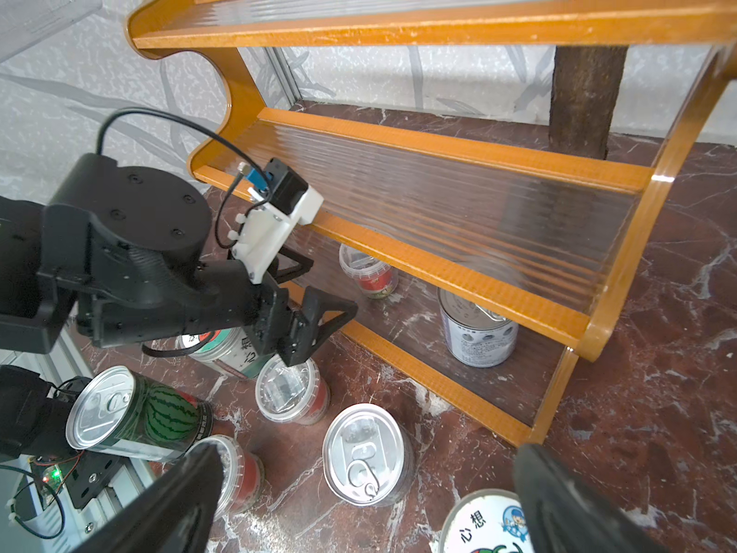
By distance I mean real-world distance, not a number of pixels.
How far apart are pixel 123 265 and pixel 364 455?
0.226m

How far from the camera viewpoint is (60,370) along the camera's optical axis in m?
0.529

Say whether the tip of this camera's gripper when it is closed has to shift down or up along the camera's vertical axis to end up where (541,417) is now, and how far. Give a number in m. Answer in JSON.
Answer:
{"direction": "down", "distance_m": 0.061}

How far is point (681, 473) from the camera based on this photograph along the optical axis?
0.833ft

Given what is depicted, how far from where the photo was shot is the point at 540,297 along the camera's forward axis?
0.201 meters

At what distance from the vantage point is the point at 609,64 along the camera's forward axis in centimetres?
26.4

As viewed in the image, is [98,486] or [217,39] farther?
[98,486]

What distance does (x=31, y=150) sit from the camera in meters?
0.533

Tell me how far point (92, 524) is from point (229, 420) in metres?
0.191

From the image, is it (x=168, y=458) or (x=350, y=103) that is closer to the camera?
(x=168, y=458)

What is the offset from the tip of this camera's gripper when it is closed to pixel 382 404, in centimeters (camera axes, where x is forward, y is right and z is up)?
(25.5, 1.5, -8.4)

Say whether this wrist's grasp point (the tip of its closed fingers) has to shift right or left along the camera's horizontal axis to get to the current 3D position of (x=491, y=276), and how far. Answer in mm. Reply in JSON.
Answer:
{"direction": "right", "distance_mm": 88}

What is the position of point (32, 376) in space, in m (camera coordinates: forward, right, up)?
(0.372, -0.407, -0.113)

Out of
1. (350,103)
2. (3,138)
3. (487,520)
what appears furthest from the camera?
(350,103)

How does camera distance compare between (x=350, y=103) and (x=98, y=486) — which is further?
(x=350, y=103)

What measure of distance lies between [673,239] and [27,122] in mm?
956

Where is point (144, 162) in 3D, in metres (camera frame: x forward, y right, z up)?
(0.663, -0.478, 0.227)

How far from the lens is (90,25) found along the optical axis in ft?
1.766

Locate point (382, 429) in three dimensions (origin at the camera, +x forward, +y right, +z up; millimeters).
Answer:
(280, 12, -129)

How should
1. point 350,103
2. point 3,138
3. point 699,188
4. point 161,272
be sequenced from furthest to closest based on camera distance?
point 350,103 → point 3,138 → point 699,188 → point 161,272

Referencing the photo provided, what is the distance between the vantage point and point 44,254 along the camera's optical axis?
0.170 m

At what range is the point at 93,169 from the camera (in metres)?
0.168

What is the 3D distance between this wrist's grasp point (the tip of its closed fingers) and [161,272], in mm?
154

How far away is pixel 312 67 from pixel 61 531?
898mm

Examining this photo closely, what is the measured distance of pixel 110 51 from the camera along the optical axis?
1.866ft

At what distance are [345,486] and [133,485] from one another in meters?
0.305
